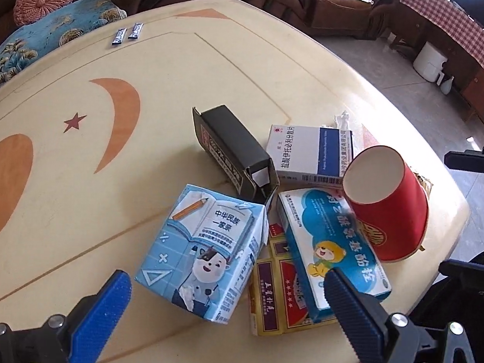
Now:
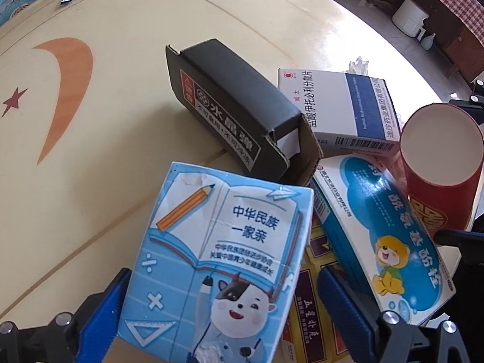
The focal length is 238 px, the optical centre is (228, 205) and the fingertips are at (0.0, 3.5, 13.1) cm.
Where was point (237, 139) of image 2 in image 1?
[232, 173]
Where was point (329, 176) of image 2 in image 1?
[293, 201]
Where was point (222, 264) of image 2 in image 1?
[204, 240]
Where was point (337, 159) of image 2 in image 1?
[303, 190]
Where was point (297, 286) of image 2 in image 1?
[261, 272]
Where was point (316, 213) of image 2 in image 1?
[281, 224]
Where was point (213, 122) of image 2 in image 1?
[219, 161]
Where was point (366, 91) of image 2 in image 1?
[332, 141]
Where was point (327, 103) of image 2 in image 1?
[300, 150]
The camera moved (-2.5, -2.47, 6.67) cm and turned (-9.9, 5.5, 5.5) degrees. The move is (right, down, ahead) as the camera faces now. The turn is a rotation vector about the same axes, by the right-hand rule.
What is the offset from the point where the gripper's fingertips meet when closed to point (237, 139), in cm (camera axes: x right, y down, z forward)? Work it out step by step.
In image 1: (232, 173)
Lens distortion: small
With the camera's turn undone = (232, 173) rotated by (9.9, -5.5, -5.5) degrees = (204, 130)
Shift in x = 204 - 237 = -33 px
Pixels from centre = 204 - 228 = -24 px
Depth = (focal length · move right - pixels from centre · move ahead) / shift = (238 · (-2.5) - (-24) · 6.67) / (-33) = (-595 - (-160.08)) / (-33) = -434.92 / (-33) = 13.2 cm
Right of the camera = (x - centre x) · depth / focal length = (237 - 228) · 13.2 / 238 = 0.5 cm
Down from the camera = (y - centre y) · depth / focal length = (139 - 205) · 13.2 / 238 = -3.7 cm
From the fingertips = (right, down, depth) - fingertips = (0.5, -3.7, 13.2) - (0.0, 3.5, 13.1) = (0.5, -7.2, 0.1) cm
Between the fingers? no
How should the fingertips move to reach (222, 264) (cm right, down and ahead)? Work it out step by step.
In image 1: (204, 240)
Lens distortion: small
With the camera's turn undone = (204, 240) rotated by (9.9, -5.5, -5.5) degrees = (183, 202)
Shift in y = 202 - 264 = -62 px
Pixels from centre = 202 - 205 = -3 px
Depth = (focal length · move down - pixels from centre · move ahead) / shift = (238 · (-2.47) - (-3) · 6.67) / (-62) = (-587.86 - (-20.01)) / (-62) = -567.85 / (-62) = 9.2 cm
Right of the camera = (x - centre x) · depth / focal length = (222 - 228) · 9.2 / 238 = -0.2 cm
Down from the camera = (y - centre y) · depth / focal length = (264 - 205) · 9.2 / 238 = 2.3 cm
From the fingertips = (right, down, depth) - fingertips = (-0.2, 2.3, 9.2) - (0.0, 3.5, 13.1) = (-0.2, -1.2, -3.9) cm
Between the fingers? no
